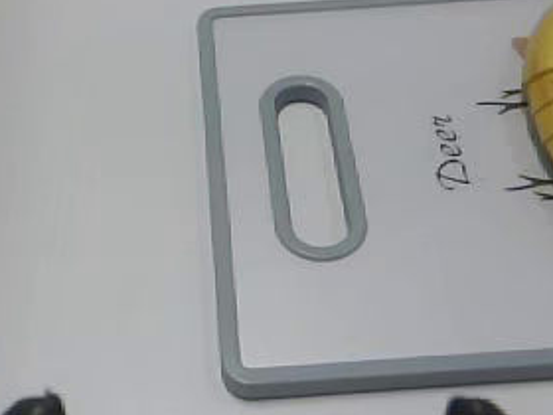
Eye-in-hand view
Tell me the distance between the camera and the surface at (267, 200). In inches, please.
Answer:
about 16.9 inches
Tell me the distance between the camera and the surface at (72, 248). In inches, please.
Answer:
about 16.4 inches
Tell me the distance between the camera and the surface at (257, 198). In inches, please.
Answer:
about 16.9 inches
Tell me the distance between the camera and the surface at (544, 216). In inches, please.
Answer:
about 16.8 inches
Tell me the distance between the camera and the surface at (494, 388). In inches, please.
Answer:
about 15.1 inches
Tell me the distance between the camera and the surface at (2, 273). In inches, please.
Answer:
about 16.0 inches
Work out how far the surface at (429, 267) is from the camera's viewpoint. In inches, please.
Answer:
about 16.1 inches
